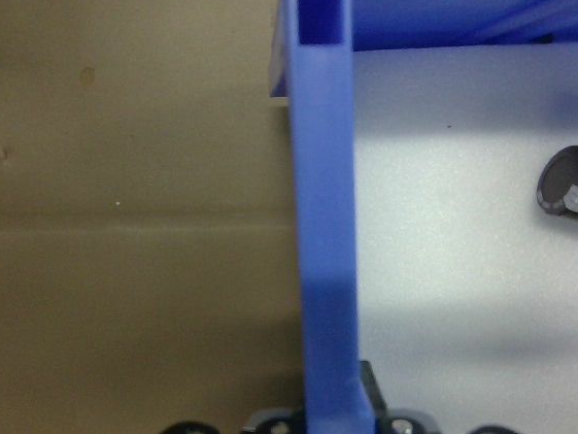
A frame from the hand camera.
What's the distance to the surface at (144, 389) from the camera position (mm)? Leave out the unit.
Answer:
273
how far away is the surface at (175, 232) from the camera in this shot
In mm, please. Leave out the unit.
Answer:
258
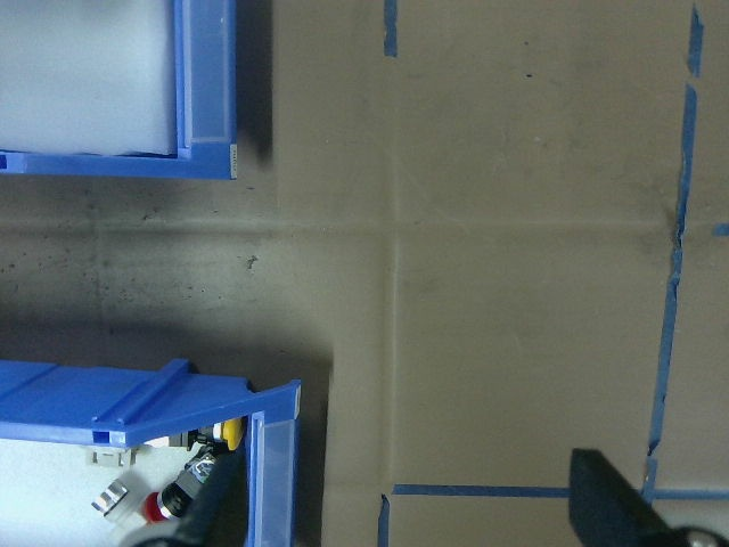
What's the distance to the surface at (482, 199) from the camera position (mm)? Leave out the unit.
Answer:
434
how far away is the surface at (628, 430) from the camera in this shot
In mm, please. Leave out the unit.
Answer:
465
